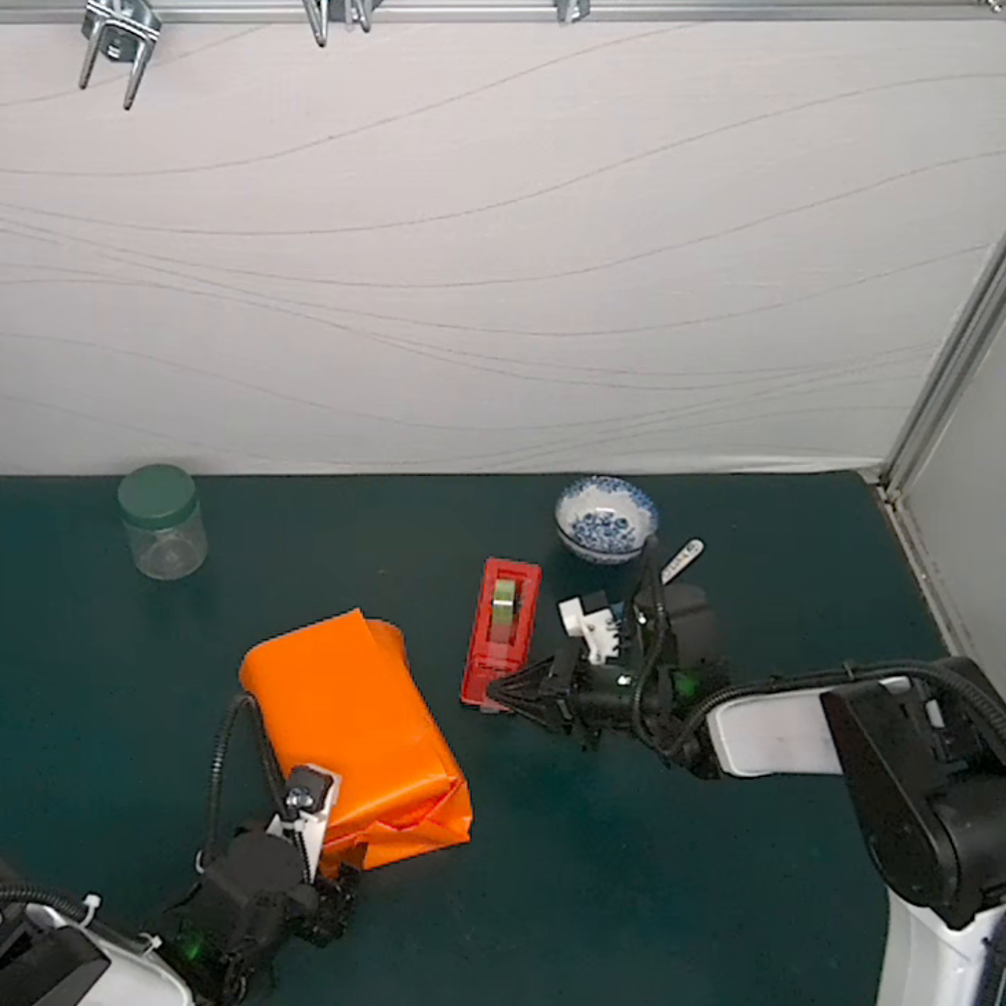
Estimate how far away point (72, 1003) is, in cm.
48.3
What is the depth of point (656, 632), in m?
0.820
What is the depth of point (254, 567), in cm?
115.2
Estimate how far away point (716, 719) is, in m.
0.760
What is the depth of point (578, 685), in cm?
89.6
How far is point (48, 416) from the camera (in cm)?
119.8
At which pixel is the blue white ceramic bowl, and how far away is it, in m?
(600, 520), 1.183 m
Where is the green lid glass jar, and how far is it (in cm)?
(160, 504), 107.7 cm
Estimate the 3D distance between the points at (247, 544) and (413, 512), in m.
0.197
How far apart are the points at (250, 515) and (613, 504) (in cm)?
42.1
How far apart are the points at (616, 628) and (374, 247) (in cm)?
45.4
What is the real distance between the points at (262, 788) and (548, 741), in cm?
28.9
